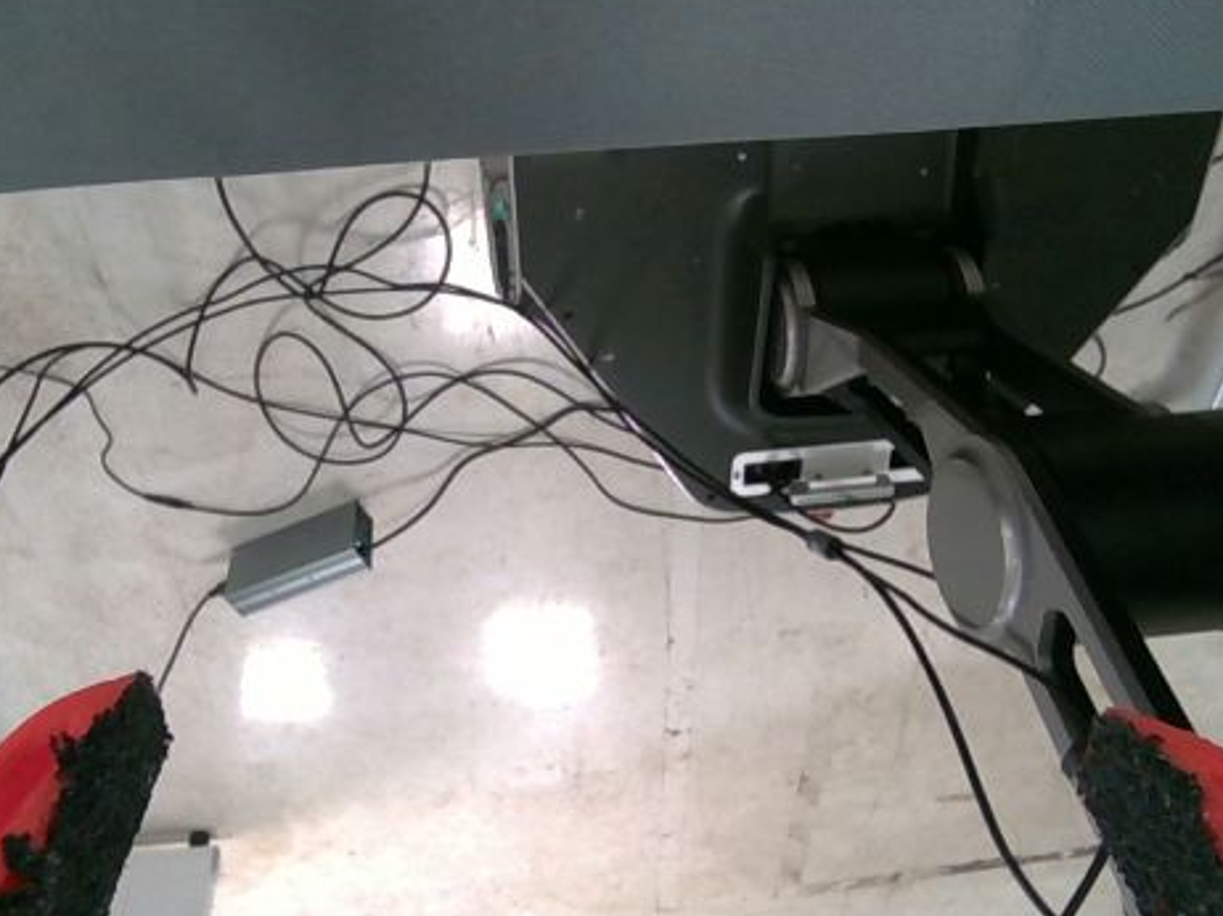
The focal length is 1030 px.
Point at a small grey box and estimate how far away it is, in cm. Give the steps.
Position in the image: (316, 551)
Endpoints: (226, 585), (372, 531)
Size in the image = √((372 − 226)² + (585 − 531)²) = 156 px
Physical size ≈ 22.0 cm
Depth = focal length × physical size / size in the image = 1030 × 22.0 / 156 = 145.3 cm
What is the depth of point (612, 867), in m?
2.172
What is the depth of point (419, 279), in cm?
122.2
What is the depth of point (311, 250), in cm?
119.0
